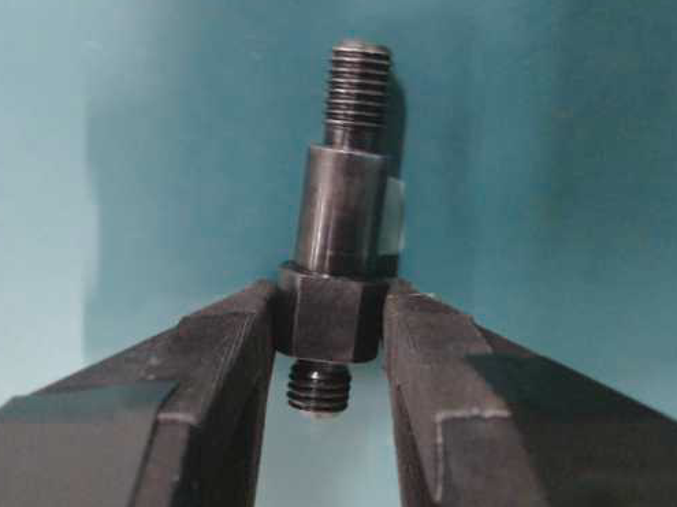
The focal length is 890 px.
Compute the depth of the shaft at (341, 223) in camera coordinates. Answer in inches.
Somewhere near 6.1 in.

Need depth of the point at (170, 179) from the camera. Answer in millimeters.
The camera is 143 mm from the point at (170, 179).

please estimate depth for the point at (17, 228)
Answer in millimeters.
Looks like 146 mm.

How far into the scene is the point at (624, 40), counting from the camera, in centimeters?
It's roughly 13.8 cm from the lens.

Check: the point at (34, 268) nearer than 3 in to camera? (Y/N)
N

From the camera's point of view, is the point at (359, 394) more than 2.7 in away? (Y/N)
Y

